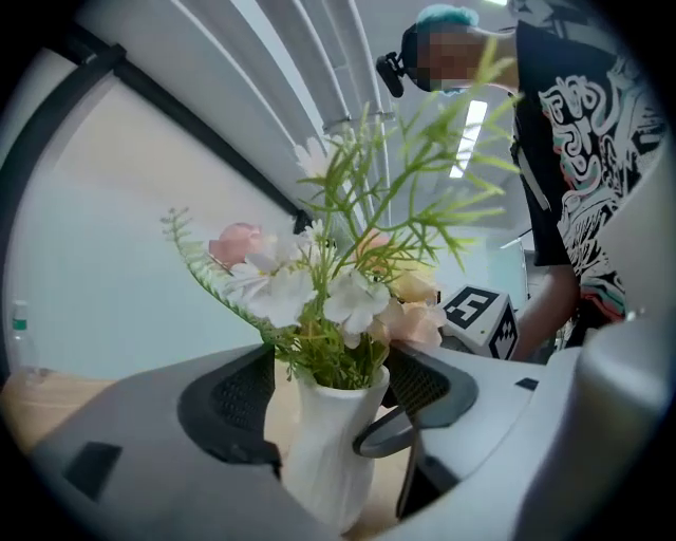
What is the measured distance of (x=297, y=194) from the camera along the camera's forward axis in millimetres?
1215

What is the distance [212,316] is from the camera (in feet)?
2.51

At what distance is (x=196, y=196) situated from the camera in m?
0.64

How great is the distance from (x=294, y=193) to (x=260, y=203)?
0.933 ft

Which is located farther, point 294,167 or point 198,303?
point 294,167

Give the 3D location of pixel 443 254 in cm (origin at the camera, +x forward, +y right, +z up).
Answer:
(272.2, 203.2, 26.7)

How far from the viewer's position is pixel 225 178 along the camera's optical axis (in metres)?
0.78

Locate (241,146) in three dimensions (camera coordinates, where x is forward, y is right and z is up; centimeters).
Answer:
(72.0, -56.5, 72.0)

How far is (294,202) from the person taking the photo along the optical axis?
52.20 inches

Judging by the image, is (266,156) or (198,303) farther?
(266,156)

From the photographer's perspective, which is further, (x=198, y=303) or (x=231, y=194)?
(x=231, y=194)

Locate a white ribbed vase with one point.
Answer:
[325, 449]

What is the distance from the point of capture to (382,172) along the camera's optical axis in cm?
113.4

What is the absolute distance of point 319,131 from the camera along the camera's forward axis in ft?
2.73

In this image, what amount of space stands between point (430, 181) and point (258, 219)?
3037mm

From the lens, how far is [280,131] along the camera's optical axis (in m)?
0.72

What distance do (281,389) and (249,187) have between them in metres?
1.18

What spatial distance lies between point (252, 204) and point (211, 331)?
2.871 feet
